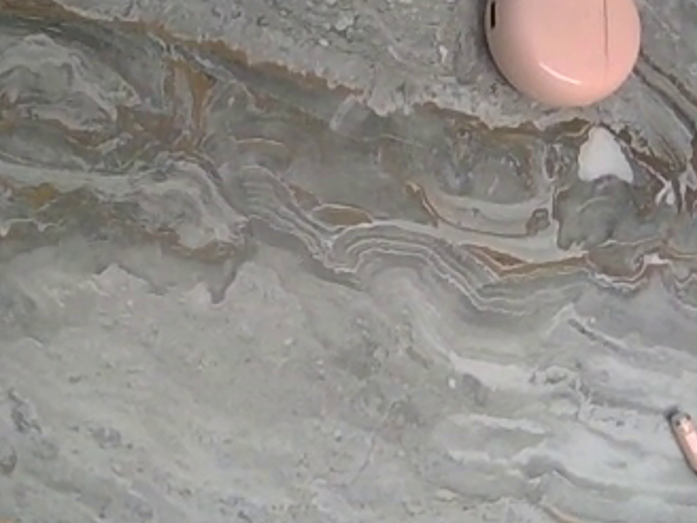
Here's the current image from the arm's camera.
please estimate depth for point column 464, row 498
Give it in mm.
Approx. 244 millimeters
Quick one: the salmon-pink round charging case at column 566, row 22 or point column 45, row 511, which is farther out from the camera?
The salmon-pink round charging case at column 566, row 22
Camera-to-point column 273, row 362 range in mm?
Approx. 222 millimeters
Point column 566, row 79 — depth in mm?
Approx. 247 millimeters
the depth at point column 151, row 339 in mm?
Approx. 208 millimeters
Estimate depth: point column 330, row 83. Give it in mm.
Approx. 233 millimeters
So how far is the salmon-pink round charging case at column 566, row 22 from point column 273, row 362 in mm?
Approx. 130 millimeters
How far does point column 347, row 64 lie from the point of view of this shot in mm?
Approx. 235 millimeters
